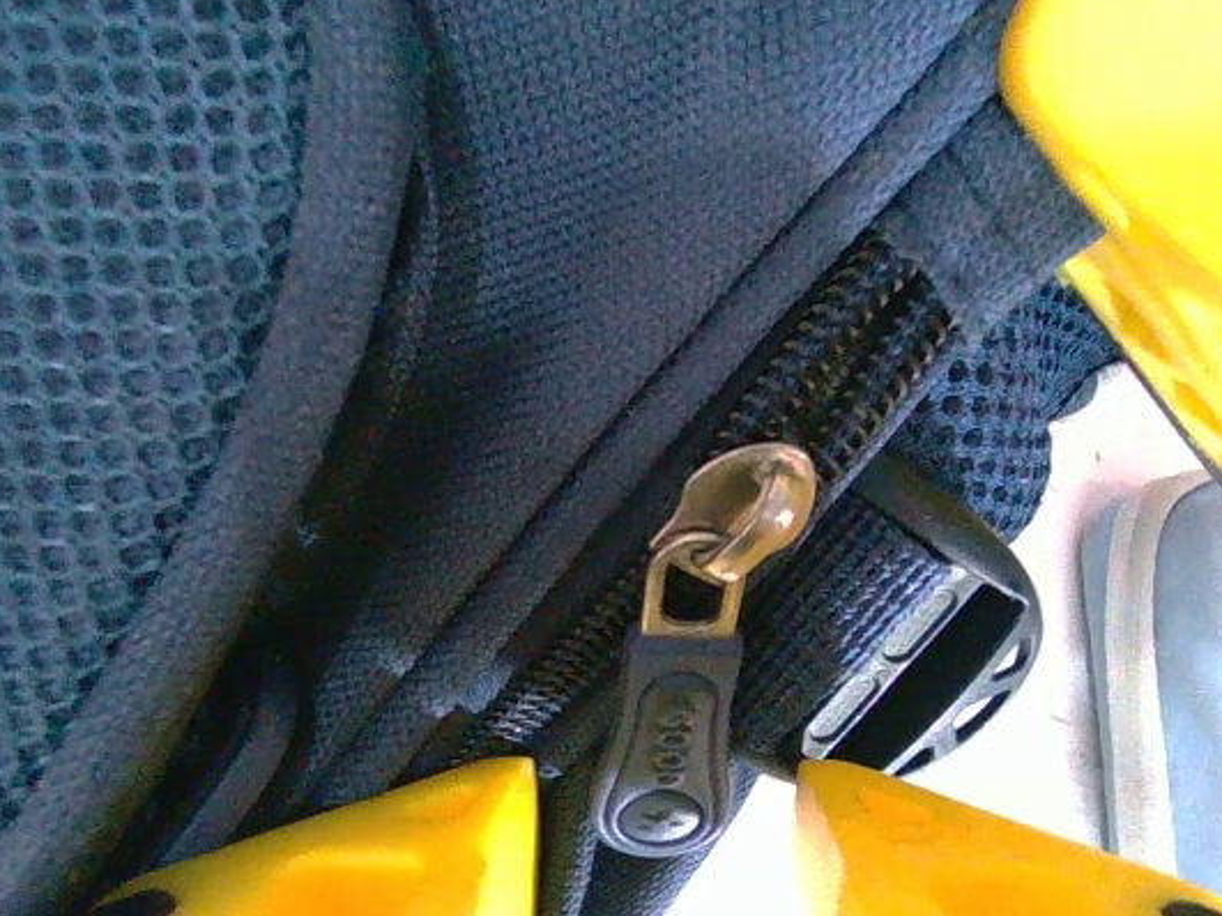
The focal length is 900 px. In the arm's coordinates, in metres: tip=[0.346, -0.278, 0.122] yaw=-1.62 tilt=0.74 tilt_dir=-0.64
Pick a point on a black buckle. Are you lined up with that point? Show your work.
Black buckle: at (956, 654)
Where the gripper would land if lowered straight down: (668, 806)
Offset right in the picture ≈ 0.024 m
Offset up in the picture ≈ 0.016 m
Picture right, in the arm's axes = (cos(yaw), sin(yaw)) = (cos(-1.62), sin(-1.62)) = (-0.049, -0.999)
Picture up, in the arm's axes = (-sin(yaw), cos(yaw)) = (0.999, -0.049)
Move = offset right × picture right + offset up × picture up = 0.024 × (-0.049, -0.999) + 0.016 × (0.999, -0.049) = (0.015, -0.025) m
Target = tip + move = (0.346, -0.278) + (0.015, -0.025) = (0.361, -0.303) m
Length of the move = √(0.015² + (-0.025)²) = 0.029 m
Lined up (within 0.02 m)? 0.029 ≥ 0.02, so no
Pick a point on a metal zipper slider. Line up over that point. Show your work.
Metal zipper slider: at (742, 512)
Where the gripper would land if lowered straight down: (668, 806)
Offset right in the picture ≈ -0.005 m, after correcting for the viewing angle (in raw pixels, the point is right of the landing spot)
Offset up in the picture ≈ 0.029 m
Picture right, in the arm's axes = (cos(yaw), sin(yaw)) = (cos(-1.62), sin(-1.62)) = (-0.049, -0.999)
Picture up, in the arm's axes = (-sin(yaw), cos(yaw)) = (0.999, -0.049)
Move = offset right × picture right + offset up × picture up = -0.005 × (-0.049, -0.999) + 0.029 × (0.999, -0.049) = (0.029, 0.004) m
Target = tip + move = (0.346, -0.278) + (0.029, 0.004) = (0.375, -0.274) m
Length of the move = √(0.029² + 0.004²) = 0.029 m
Lined up before moving (within 0.02 m)? 0.029 ≥ 0.02, so no
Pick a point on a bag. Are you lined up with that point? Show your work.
Bag: at (357, 300)
Where the gripper would land if lowered straight down: (668, 806)
Offset right in the picture ≈ -0.036 m
Offset up in the picture ≈ 0.042 m
Picture right, in the arm's axes = (cos(yaw), sin(yaw)) = (cos(-1.62), sin(-1.62)) = (-0.049, -0.999)
Picture up, in the arm's axes = (-sin(yaw), cos(yaw)) = (0.999, -0.049)
Move = offset right × picture right + offset up × picture up = -0.036 × (-0.049, -0.999) + 0.042 × (0.999, -0.049) = (0.044, 0.034) m
Target = tip + move = (0.346, -0.278) + (0.044, 0.034) = (0.390, -0.244) m
Length of the move = √(0.044² + 0.034²) = 0.056 m
Lined up (within 0.02 m)? 0.056 ≥ 0.02, so no
